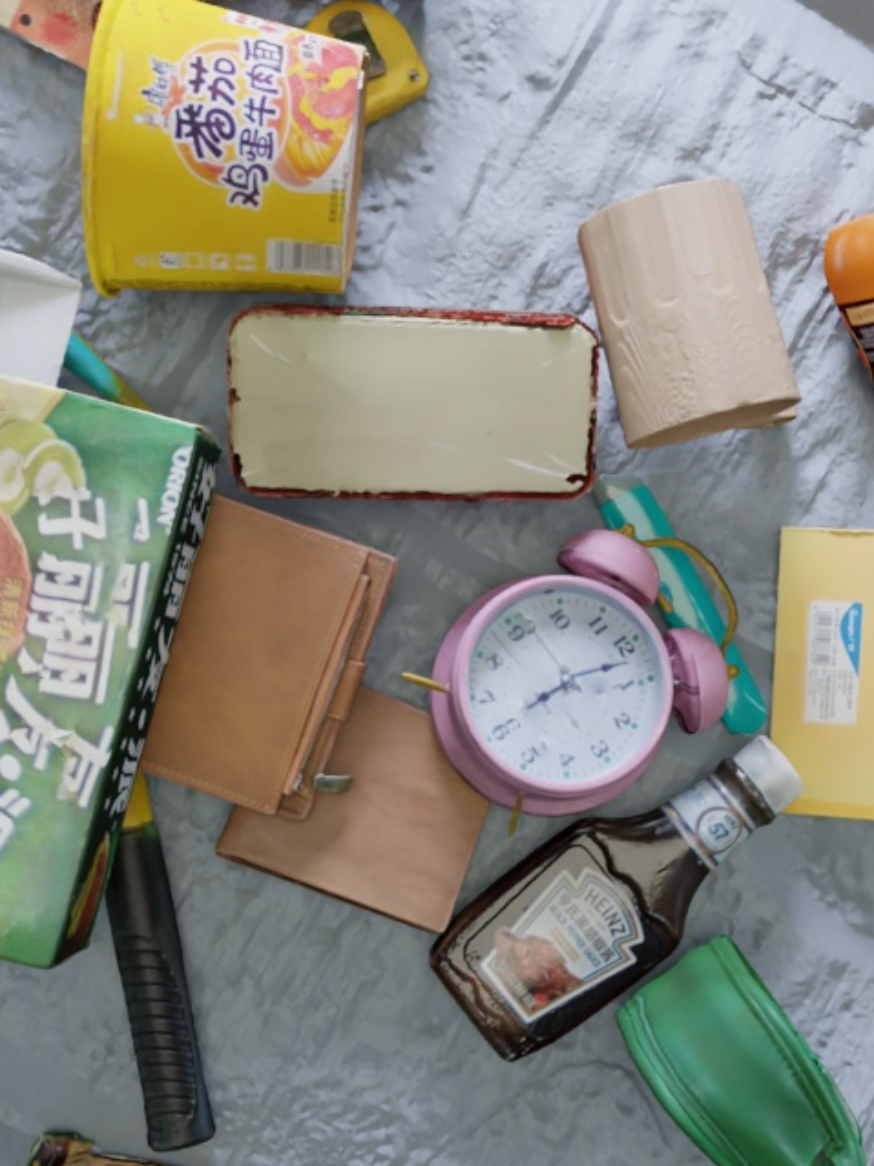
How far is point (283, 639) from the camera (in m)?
0.745
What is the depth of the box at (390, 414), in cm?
77.4
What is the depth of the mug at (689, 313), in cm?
78.8
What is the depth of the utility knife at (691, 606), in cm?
83.2
